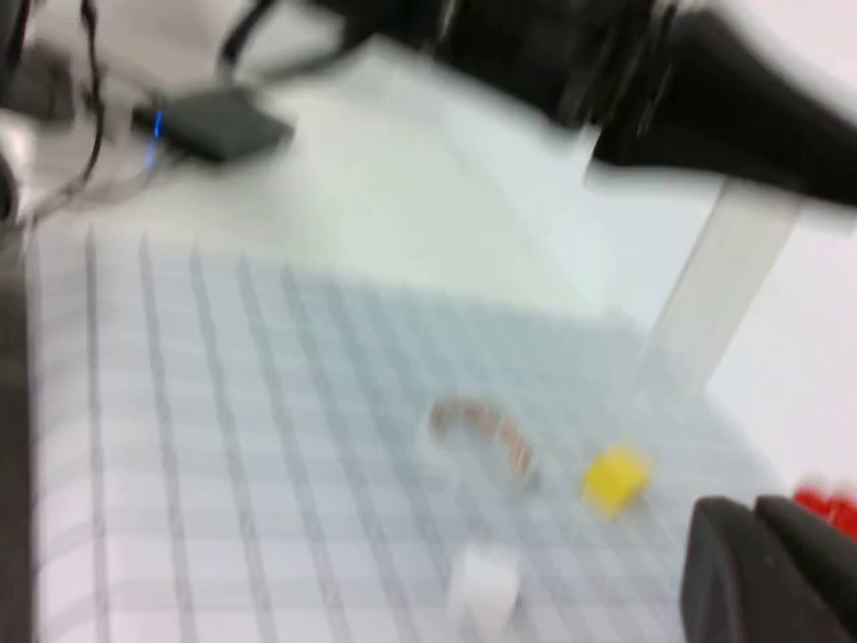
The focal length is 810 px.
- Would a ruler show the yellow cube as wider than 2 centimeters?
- Yes.
